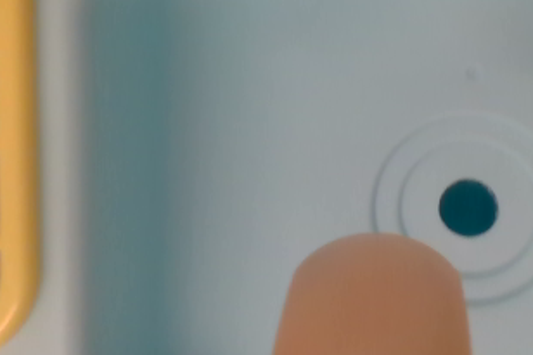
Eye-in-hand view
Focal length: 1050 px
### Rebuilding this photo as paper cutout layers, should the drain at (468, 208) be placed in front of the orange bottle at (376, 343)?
no

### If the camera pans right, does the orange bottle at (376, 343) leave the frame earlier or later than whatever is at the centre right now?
later

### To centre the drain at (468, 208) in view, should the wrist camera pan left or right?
right

